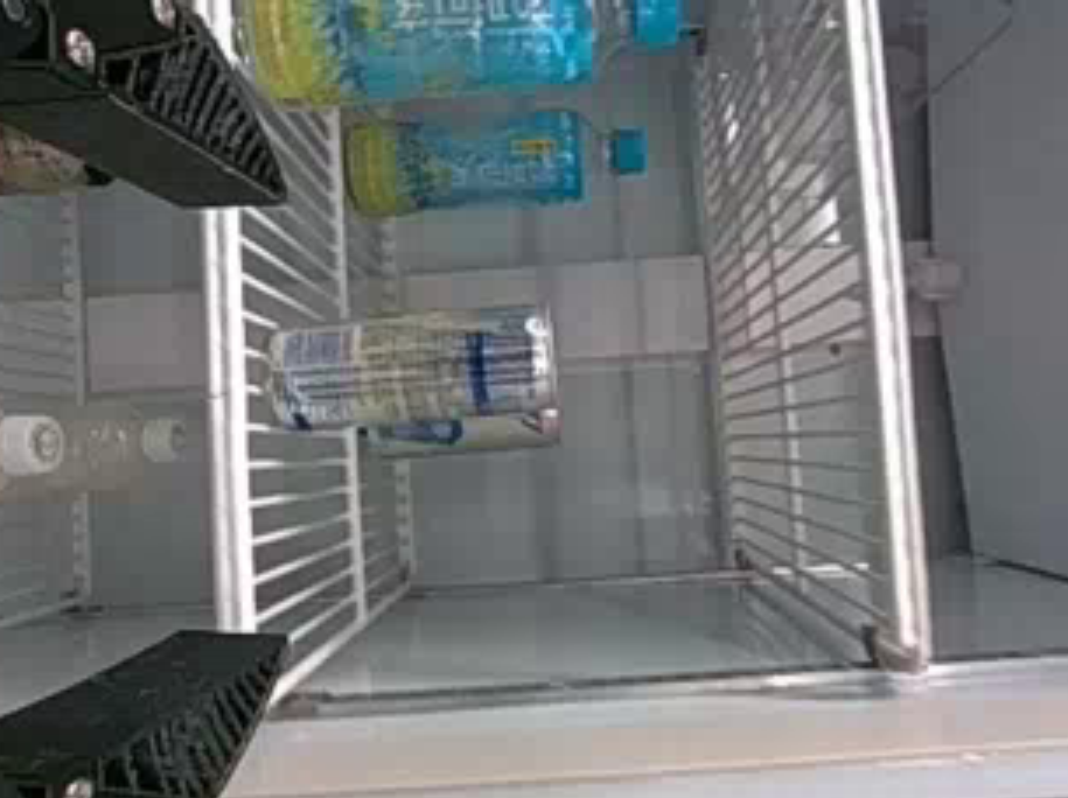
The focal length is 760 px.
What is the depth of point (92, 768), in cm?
10.7
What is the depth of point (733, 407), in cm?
64.0
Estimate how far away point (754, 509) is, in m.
0.62
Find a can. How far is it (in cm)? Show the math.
Position in the image: (428, 365)
Opposite edges: (270, 380), (553, 357)
Size in the image = sqrt((553 - 270)**2 + (380 - 357)**2) = 284 px
Actual size ~ 13.2 cm
Distance = focal length * actual size / size in the image = 760 * 13.2 / 284 = 35.3 cm
